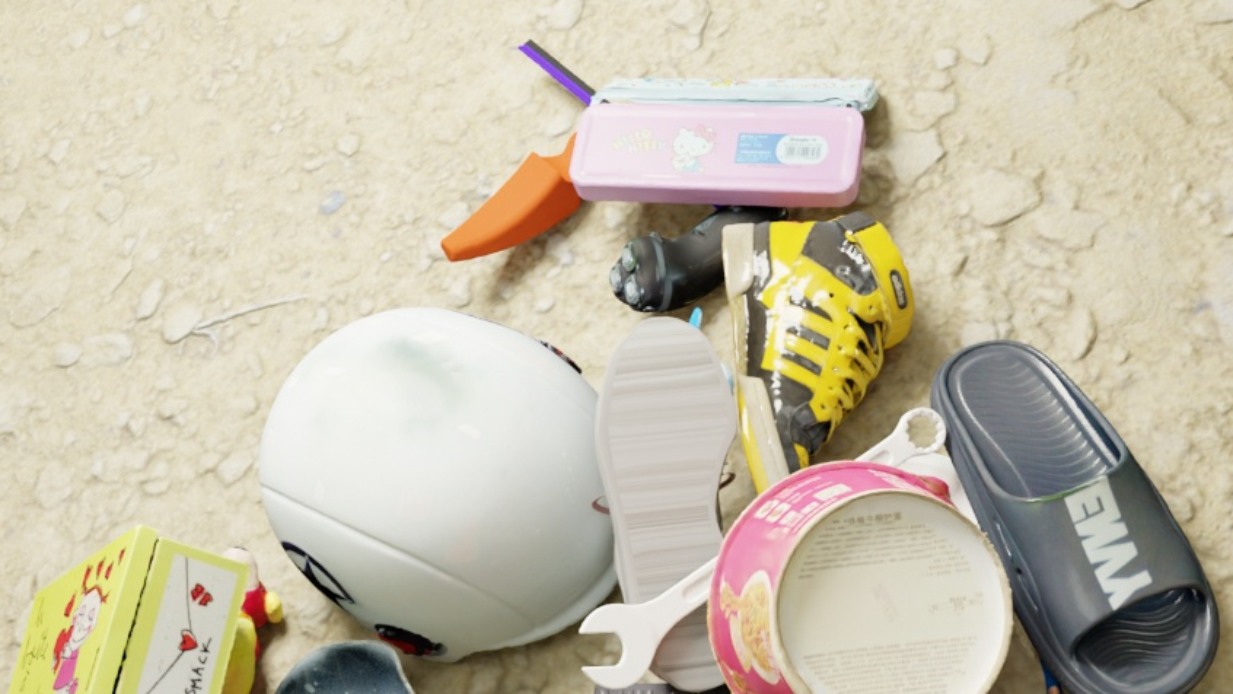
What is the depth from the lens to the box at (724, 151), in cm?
98.7
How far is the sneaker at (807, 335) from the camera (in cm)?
87.8
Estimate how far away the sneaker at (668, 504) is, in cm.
85.1
